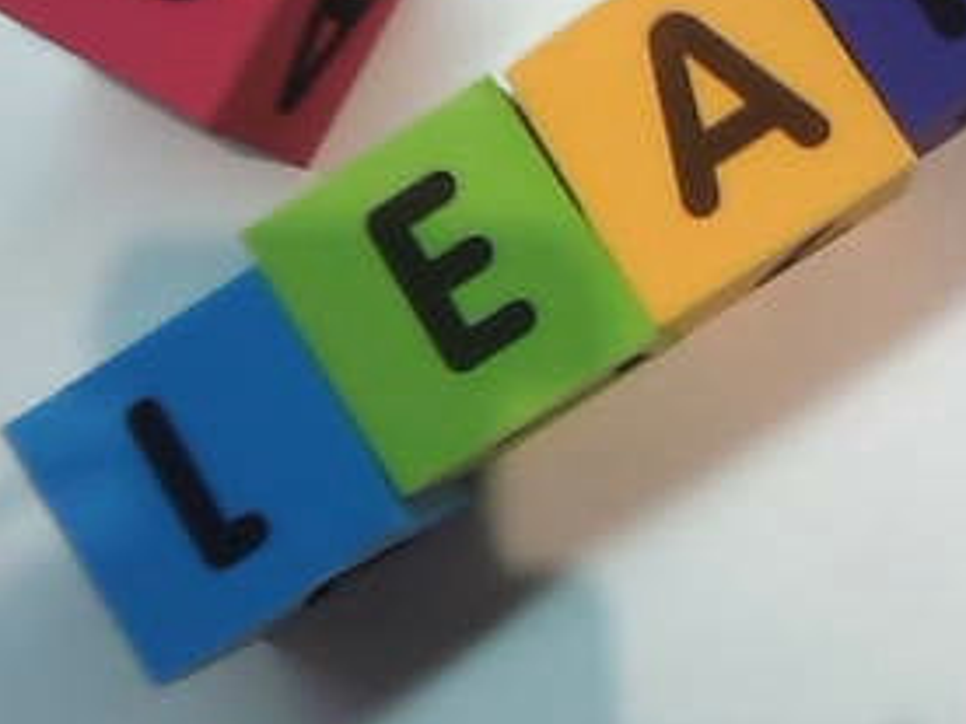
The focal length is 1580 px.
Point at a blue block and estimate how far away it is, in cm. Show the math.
Location: (201, 466)
Opposite edges: (148, 338), (312, 594)
Span in the image = √((312 − 148)² + (594 − 338)²) = 304 px
Physical span ≈ 5.0 cm
Distance = focal length × physical span / span in the image = 1580 × 5.0 / 304 = 26.0 cm
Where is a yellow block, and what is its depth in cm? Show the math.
Location: (708, 117)
Opposite edges: (582, 204), (833, 39)
Span in the image = √((833 − 582)² + (204 − 39)²) = 300 px
Physical span ≈ 4.8 cm
Distance = focal length × physical span / span in the image = 1580 × 4.8 / 300 = 25.3 cm
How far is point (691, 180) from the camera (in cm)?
25.2
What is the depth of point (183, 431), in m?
0.259
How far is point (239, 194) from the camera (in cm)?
31.1
